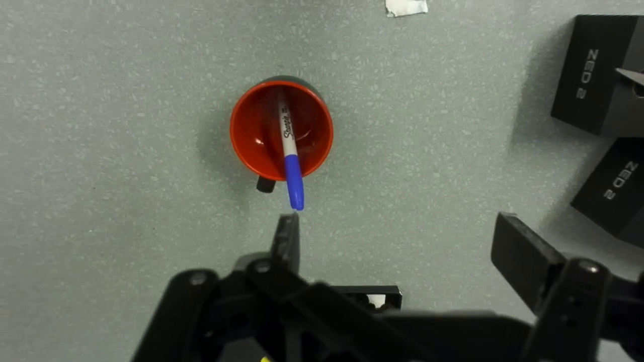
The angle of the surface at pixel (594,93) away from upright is 1°.
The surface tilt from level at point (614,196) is 90°.
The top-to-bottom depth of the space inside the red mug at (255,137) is 7.9 centimetres.
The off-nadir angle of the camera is 23°.
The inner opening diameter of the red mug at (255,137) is 8.3 centimetres.
